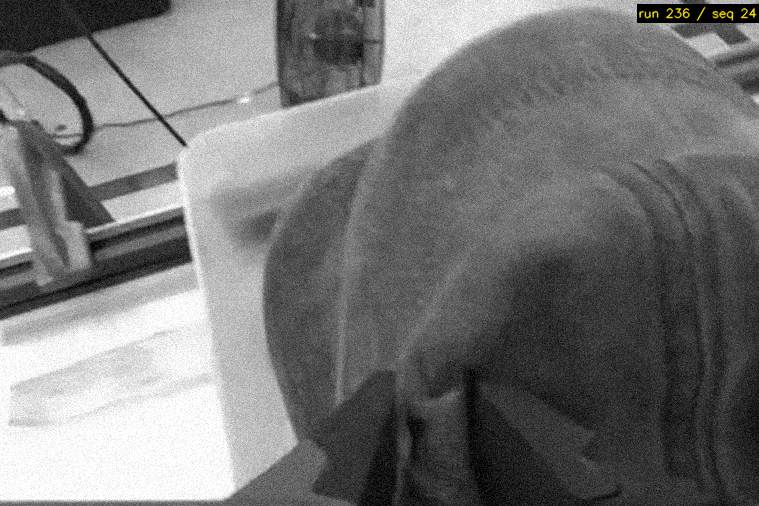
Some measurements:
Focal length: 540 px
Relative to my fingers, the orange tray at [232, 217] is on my left.
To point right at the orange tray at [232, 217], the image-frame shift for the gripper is up.
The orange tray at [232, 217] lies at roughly 23 cm from the camera.
